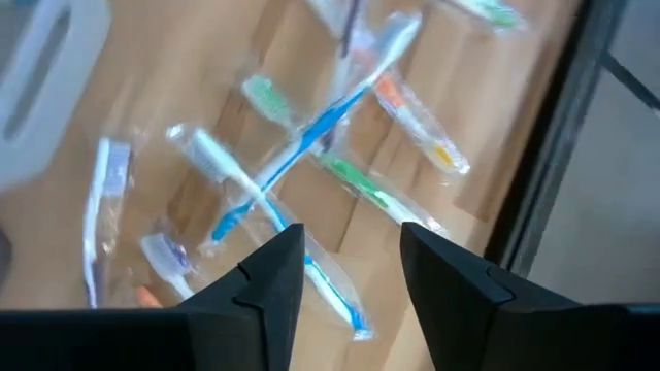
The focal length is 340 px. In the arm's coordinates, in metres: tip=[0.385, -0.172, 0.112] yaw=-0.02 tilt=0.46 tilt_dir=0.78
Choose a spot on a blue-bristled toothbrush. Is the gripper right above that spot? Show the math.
Blue-bristled toothbrush: pixel (395, 40)
Going straight down, the gripper lands at: (283, 205)
Offset right in the image ≈ 0.064 m
Offset up in the image ≈ 0.104 m
Image right, in the arm's axes = (cos(yaw), sin(yaw)) = (cos(-0.02), sin(-0.02)) = (1.000, -0.020)
Image up, in the arm's axes = (-sin(yaw), cos(yaw)) = (0.020, 1.000)
Move = offset right * image right + offset up * image up = 0.064 * (1.000, -0.020) + 0.104 * (0.020, 1.000) = (0.066, 0.103) m
Target = tip + move = (0.385, -0.172) + (0.066, 0.103) = (0.451, -0.069) m
Length of the move = sqrt(0.066^2 + 0.103^2) = 0.122 m
Lined up (within 0.02 m)? 0.122 >= 0.02, so no
